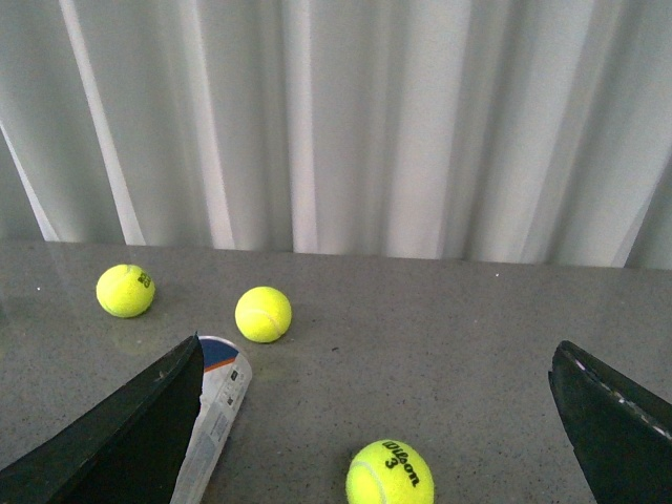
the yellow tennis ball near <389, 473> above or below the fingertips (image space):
Below.
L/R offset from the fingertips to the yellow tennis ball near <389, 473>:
Right 29 mm.
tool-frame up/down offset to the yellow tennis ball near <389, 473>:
Down 214 mm.
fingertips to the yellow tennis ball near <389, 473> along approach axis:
105 mm.
